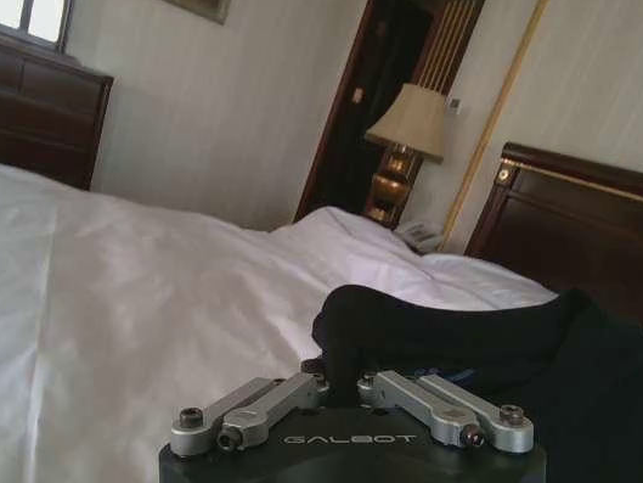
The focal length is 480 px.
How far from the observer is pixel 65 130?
2450mm

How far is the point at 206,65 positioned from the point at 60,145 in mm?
1111

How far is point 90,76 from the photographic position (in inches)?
95.63

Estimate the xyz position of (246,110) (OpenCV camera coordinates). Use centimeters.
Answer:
(-52.7, -91.4, 335.6)

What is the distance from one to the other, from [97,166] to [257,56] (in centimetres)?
127.8

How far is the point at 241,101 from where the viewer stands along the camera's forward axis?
3.322m

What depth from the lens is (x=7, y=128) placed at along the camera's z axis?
232.4 cm

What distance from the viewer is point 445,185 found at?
253.4 cm

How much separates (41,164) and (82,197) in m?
1.551

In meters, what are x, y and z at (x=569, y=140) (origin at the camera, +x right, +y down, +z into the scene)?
(1.027, -0.417, 2.014)

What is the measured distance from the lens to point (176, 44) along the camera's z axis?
3.005 m

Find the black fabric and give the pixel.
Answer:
(502,361)

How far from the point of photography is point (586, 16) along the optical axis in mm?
2050

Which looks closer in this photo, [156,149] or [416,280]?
[416,280]

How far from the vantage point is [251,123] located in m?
3.409

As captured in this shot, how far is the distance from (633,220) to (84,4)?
293.4 cm

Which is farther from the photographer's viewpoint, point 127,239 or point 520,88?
point 520,88

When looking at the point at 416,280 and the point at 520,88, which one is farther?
the point at 520,88
